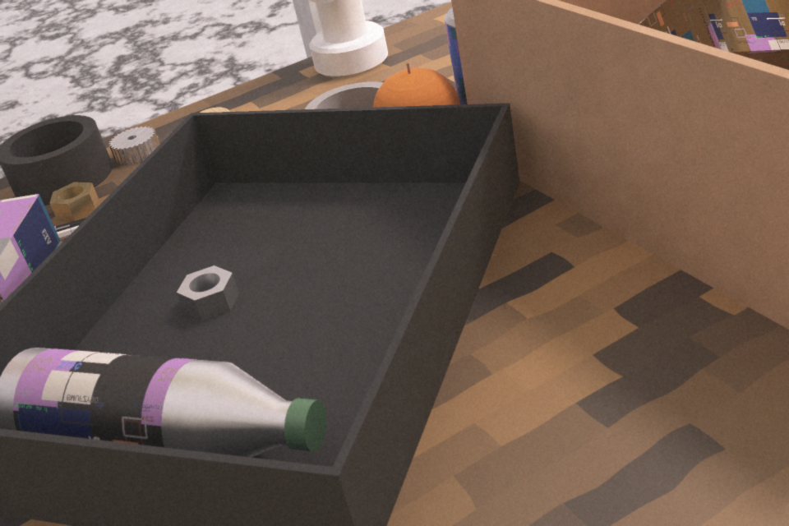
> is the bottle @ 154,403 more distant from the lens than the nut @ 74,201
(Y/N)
N
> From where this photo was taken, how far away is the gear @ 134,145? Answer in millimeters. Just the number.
972
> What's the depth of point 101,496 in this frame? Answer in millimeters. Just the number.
544
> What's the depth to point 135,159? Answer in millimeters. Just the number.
980
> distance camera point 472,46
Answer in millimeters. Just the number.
782
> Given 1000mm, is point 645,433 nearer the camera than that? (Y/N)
Y
